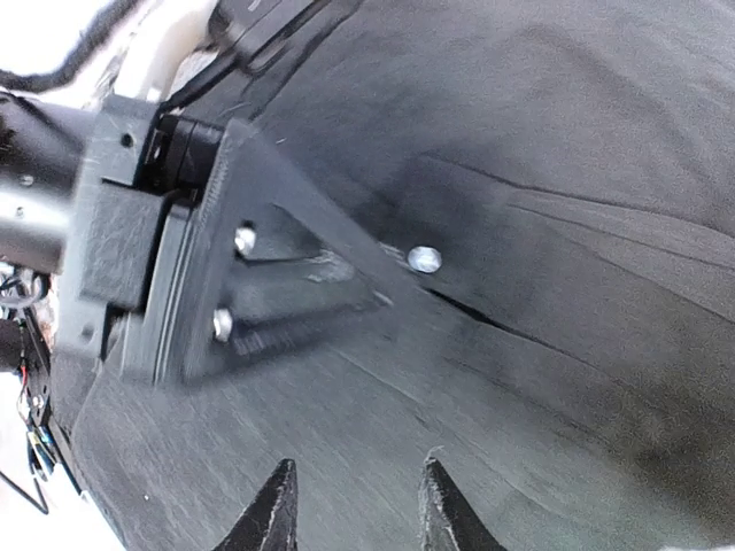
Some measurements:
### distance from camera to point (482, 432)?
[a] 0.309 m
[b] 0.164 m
[b] 0.164 m

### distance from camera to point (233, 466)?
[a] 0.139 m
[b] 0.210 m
[b] 0.210 m

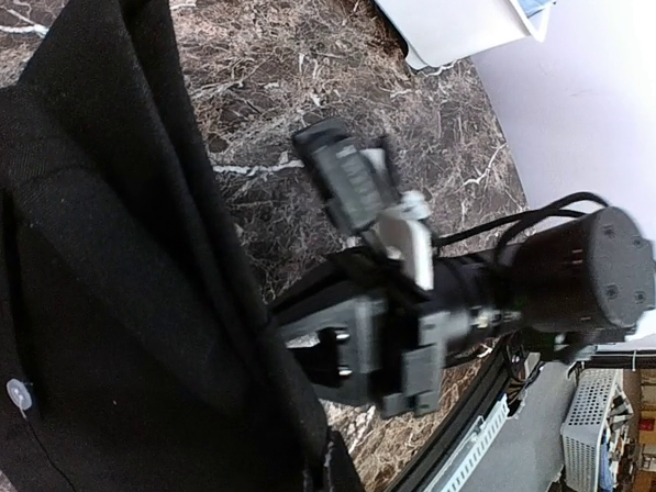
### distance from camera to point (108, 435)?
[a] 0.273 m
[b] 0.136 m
[b] 0.136 m

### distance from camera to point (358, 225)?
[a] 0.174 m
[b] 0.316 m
[a] 0.174 m

